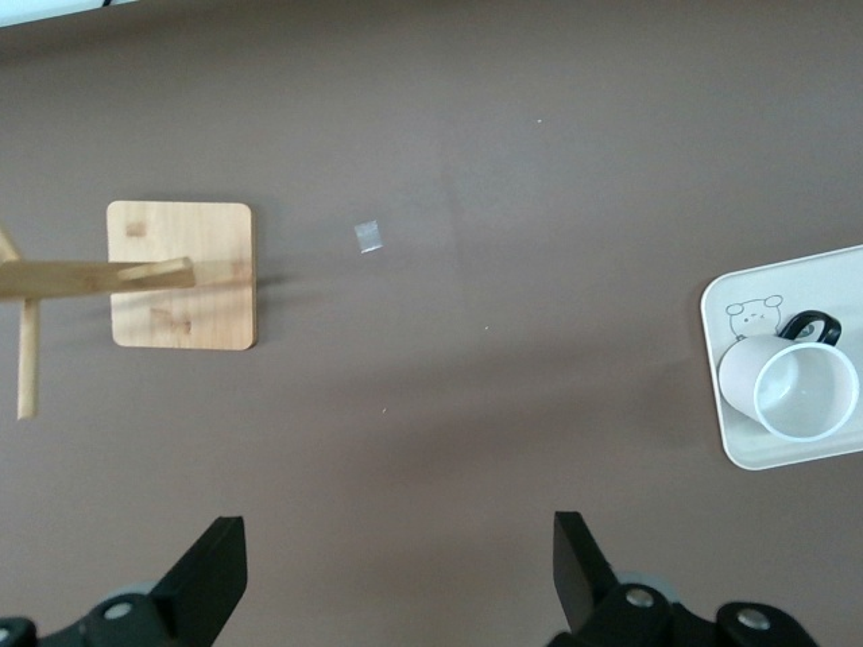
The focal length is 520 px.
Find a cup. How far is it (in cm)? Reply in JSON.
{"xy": [798, 387], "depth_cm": 56.2}
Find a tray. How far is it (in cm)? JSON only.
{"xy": [747, 302], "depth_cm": 55.3}
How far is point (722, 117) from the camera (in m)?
0.534
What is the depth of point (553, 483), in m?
0.586
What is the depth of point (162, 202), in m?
0.564
